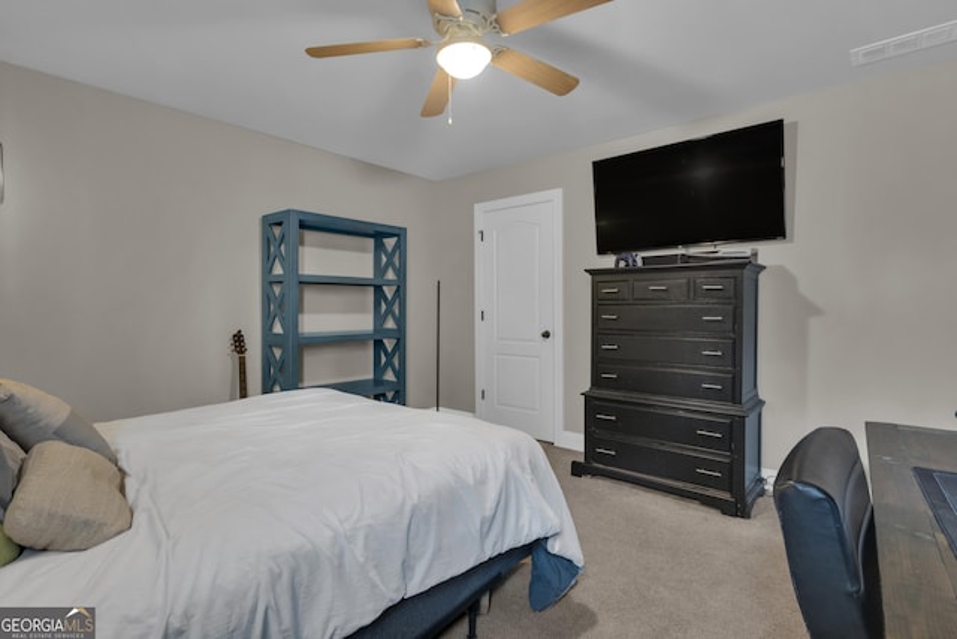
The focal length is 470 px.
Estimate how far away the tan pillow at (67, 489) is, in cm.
102.7
